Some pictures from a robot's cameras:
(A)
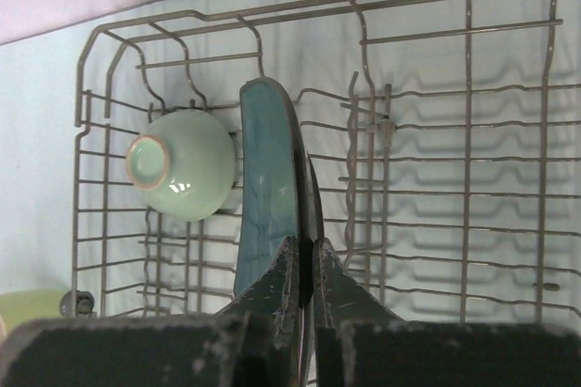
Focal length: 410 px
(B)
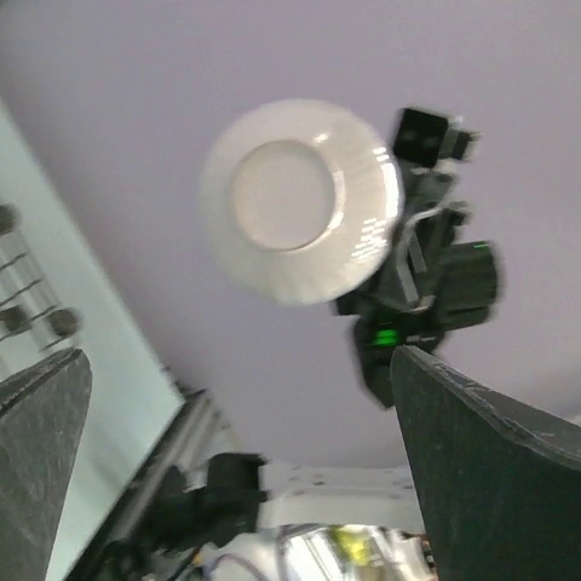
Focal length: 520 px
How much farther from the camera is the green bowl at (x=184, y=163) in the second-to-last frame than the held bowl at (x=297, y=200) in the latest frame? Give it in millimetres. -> 134 millimeters
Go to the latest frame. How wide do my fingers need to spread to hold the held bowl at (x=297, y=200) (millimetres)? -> 103 millimeters
